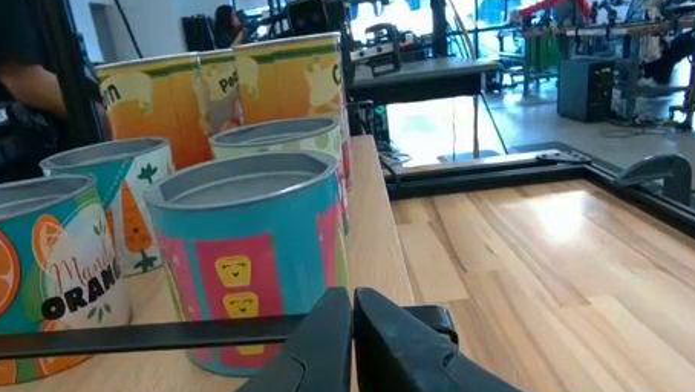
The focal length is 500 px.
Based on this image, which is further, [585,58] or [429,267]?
[585,58]

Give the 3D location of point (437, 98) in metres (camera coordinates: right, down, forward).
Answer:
(0.197, -0.216, 1.145)

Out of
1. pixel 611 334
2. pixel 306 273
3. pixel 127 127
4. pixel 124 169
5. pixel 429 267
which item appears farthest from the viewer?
pixel 429 267

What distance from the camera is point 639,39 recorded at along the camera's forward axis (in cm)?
491.4

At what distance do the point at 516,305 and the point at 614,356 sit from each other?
0.307 feet

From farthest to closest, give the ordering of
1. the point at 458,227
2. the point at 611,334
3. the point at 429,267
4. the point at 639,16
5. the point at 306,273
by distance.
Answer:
1. the point at 639,16
2. the point at 458,227
3. the point at 429,267
4. the point at 611,334
5. the point at 306,273

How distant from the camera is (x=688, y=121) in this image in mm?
4415

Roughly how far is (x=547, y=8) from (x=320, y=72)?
219.34 inches

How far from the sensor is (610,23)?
4.96 metres

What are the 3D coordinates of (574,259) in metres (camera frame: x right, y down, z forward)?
(0.233, 0.066, 0.528)

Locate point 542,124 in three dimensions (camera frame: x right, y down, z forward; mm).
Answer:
(1910, -694, 5093)

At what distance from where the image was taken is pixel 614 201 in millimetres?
674

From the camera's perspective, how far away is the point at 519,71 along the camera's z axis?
18.625ft

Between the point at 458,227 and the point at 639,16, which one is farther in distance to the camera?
the point at 639,16

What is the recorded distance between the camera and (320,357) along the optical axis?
7.1cm

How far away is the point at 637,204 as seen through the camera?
2.121 ft

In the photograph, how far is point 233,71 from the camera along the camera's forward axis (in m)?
0.30

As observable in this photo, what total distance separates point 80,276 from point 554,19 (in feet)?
18.94

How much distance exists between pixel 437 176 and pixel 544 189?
160 millimetres

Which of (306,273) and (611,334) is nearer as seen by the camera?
(306,273)

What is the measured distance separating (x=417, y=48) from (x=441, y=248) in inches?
44.15

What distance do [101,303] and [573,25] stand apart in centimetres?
571.5

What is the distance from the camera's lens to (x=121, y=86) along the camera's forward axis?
291 millimetres
